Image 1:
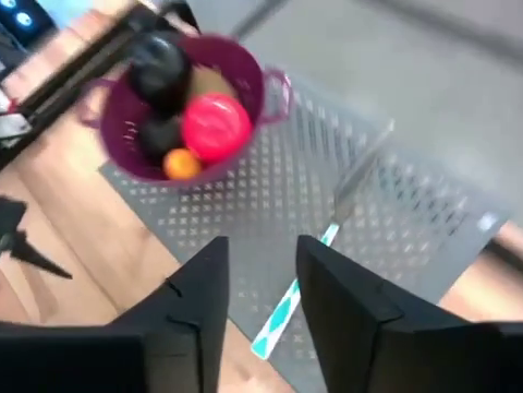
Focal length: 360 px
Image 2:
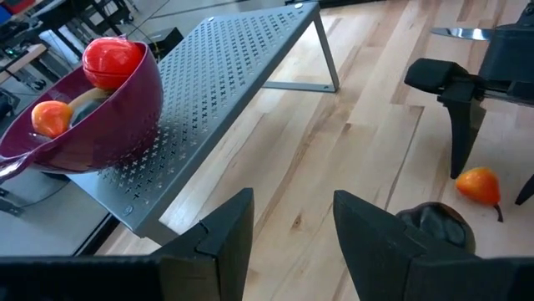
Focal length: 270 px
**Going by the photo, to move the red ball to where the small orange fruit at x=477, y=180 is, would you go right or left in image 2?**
Right.

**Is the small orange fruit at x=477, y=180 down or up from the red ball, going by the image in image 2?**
Down.

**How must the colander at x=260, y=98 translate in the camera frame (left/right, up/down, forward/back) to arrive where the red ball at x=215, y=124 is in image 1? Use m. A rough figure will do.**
0.04 m to the left, 0.03 m down, 0.02 m back.

